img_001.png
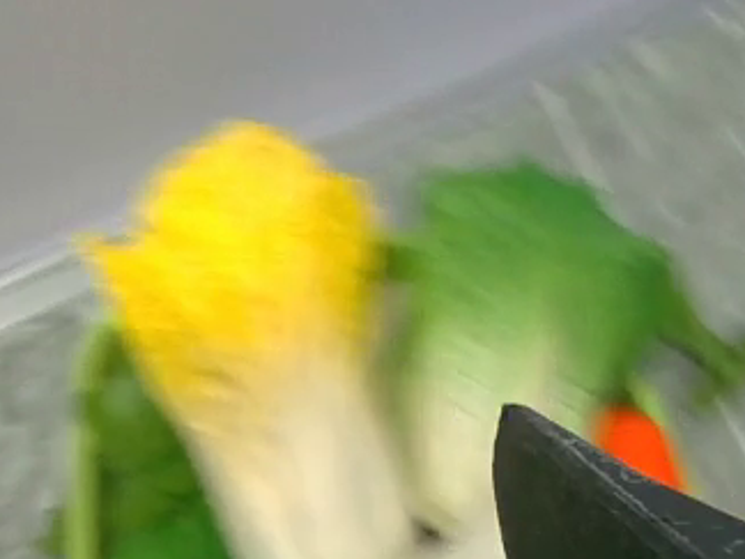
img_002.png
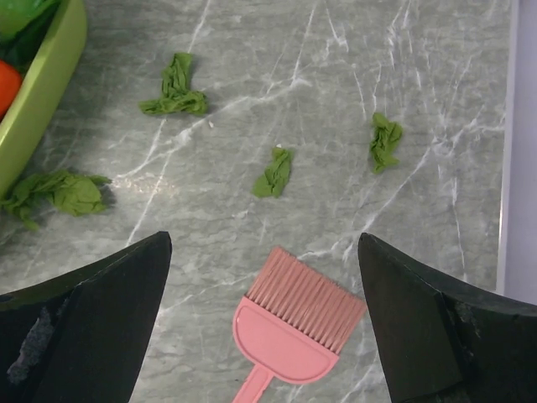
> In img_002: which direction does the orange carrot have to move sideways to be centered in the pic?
right
